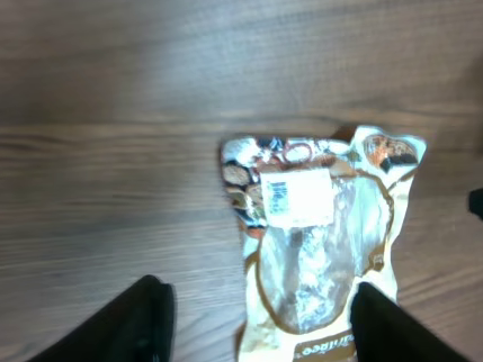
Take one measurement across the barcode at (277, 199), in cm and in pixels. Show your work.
Real size ≈ 2.4 cm
Edges: (276, 182), (279, 215)
Size in pixels = sqrt((279 - 276)^2 + (215 - 182)^2) = 33 px
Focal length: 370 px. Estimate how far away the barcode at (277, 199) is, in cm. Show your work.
Depth = focal length * real size / size in pixels = 370 * 2.4 / 33 = 26.9 cm
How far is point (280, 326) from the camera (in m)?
0.301
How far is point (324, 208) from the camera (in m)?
0.268
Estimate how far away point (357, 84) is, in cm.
28.0
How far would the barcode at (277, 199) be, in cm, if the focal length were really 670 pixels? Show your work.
Depth = focal length * real size / size in pixels = 670 * 2.4 / 33 = 48.7 cm
